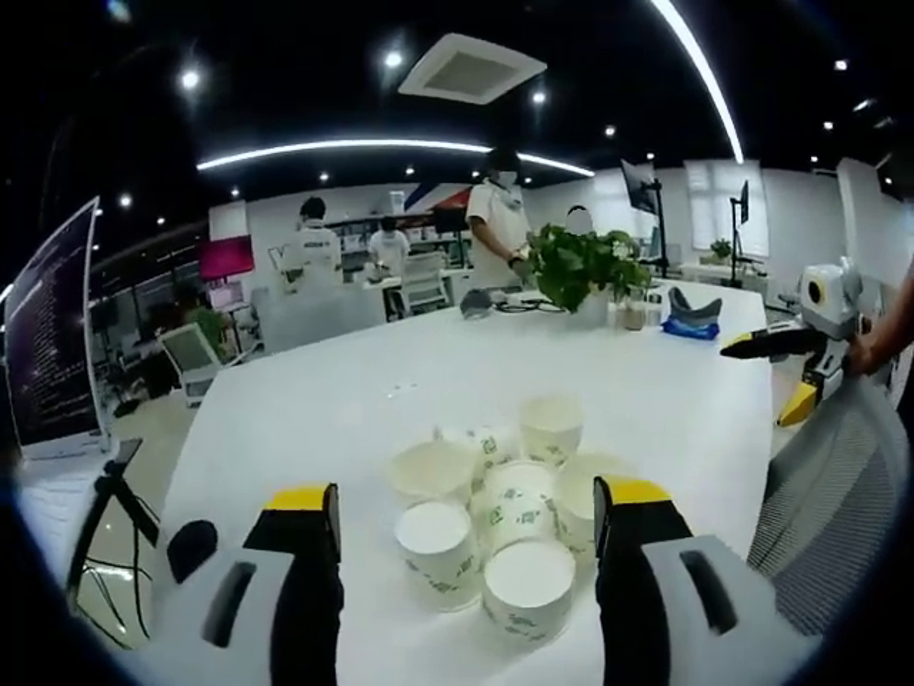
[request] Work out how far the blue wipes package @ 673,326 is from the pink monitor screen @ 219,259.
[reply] Close to 121.4 inches.
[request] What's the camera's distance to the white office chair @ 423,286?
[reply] That's 120.7 inches.
